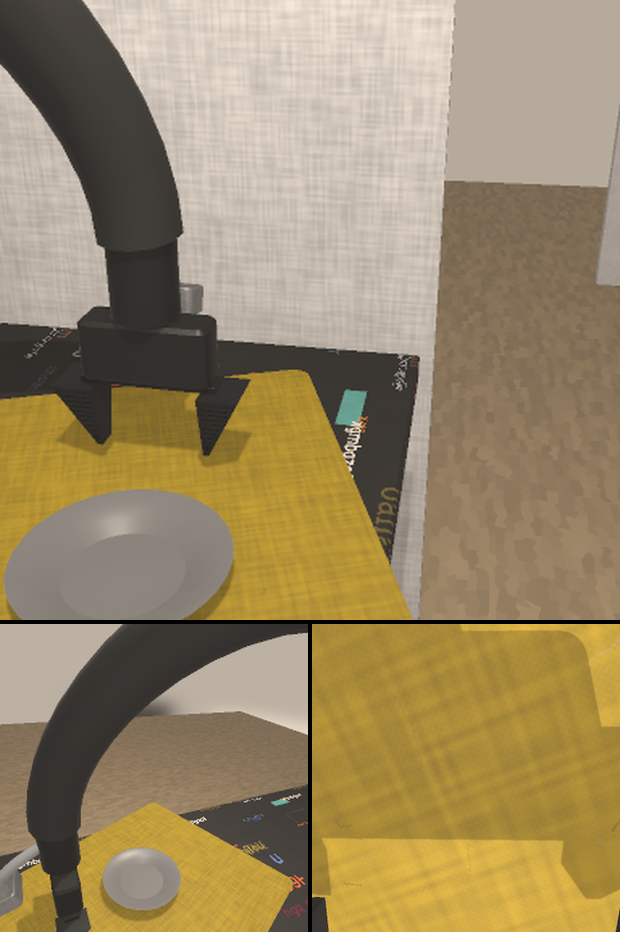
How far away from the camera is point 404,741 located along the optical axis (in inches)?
3.82

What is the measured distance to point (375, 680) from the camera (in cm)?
9.2

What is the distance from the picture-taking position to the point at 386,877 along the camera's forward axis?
0.11m

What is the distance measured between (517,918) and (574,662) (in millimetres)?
82

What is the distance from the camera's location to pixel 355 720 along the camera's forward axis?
0.09 metres

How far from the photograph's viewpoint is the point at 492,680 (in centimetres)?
9.4

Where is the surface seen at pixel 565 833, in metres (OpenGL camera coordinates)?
(0.030, -0.017, -0.110)

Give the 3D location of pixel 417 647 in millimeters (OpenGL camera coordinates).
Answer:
(-13, 35, -90)

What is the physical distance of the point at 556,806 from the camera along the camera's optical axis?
0.350 feet

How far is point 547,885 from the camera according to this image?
115 mm

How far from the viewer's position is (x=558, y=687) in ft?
0.32

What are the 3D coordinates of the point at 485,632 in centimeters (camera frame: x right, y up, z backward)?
(0.5, 3.8, -9.0)

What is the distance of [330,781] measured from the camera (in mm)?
99

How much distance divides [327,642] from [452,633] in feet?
0.11
